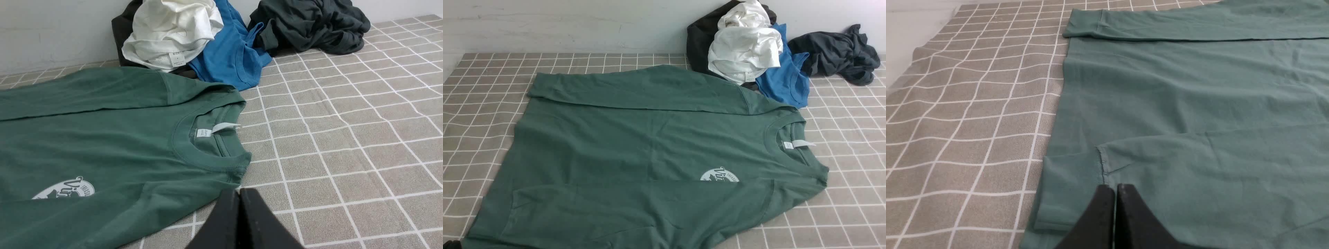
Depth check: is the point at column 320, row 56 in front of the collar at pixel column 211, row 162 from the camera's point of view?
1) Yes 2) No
2
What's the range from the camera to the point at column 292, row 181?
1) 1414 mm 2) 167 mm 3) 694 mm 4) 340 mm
4
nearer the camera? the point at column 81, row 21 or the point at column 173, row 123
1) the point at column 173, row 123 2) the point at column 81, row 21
1
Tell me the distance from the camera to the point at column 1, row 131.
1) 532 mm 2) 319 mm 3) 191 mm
1
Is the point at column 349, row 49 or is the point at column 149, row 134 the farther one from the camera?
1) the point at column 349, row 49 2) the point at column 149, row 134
1
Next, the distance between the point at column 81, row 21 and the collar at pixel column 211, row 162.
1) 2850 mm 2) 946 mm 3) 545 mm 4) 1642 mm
3
